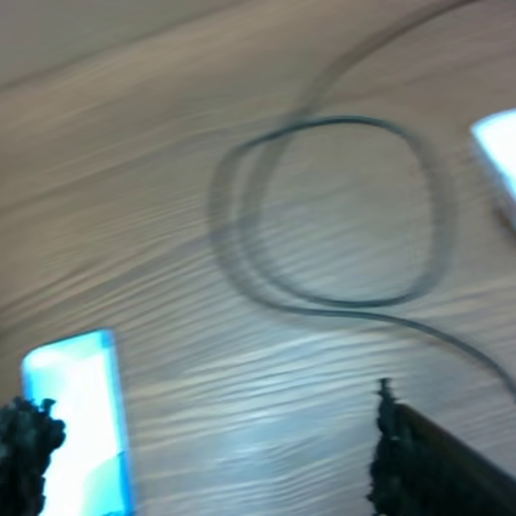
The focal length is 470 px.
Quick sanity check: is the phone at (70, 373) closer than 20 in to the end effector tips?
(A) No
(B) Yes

B

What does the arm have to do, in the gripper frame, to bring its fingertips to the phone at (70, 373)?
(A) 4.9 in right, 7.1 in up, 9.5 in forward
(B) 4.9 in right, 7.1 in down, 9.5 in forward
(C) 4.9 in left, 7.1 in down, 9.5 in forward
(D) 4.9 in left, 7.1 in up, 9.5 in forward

C

